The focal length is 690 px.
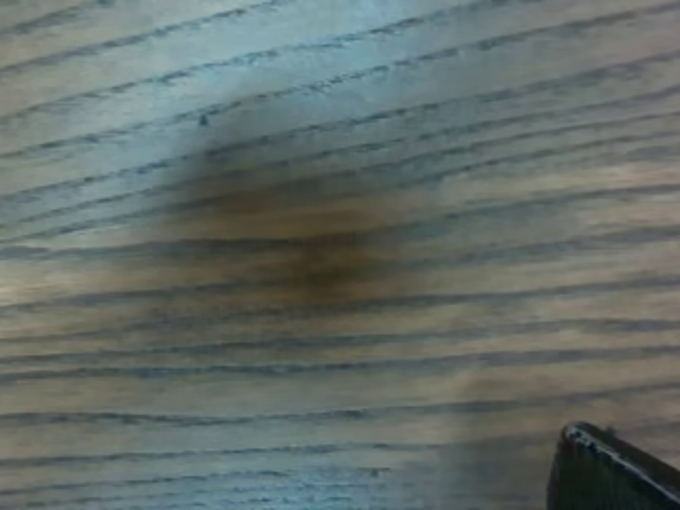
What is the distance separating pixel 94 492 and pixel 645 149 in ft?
0.425

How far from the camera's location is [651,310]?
0.480 feet

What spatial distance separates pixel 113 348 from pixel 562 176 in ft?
0.312

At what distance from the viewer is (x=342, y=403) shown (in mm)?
143

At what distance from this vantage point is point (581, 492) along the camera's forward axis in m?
0.097

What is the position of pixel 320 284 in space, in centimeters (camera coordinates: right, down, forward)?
(-0.4, 0.6, 14.0)

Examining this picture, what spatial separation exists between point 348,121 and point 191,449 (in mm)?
74

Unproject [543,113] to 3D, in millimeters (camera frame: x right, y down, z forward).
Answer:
(38, -27, 139)

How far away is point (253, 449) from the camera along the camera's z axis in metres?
0.143

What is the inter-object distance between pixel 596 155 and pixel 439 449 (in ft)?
0.214

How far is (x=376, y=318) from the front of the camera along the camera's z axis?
0.142m

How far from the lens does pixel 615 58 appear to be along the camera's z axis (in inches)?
5.47

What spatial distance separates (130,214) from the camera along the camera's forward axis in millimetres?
134

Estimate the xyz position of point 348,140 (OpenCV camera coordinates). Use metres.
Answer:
(0.001, -0.023, 0.136)

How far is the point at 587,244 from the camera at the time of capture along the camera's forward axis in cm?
14.3

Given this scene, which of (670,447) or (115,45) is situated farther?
(670,447)

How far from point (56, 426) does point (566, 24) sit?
0.130 meters

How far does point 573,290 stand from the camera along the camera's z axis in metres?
0.144
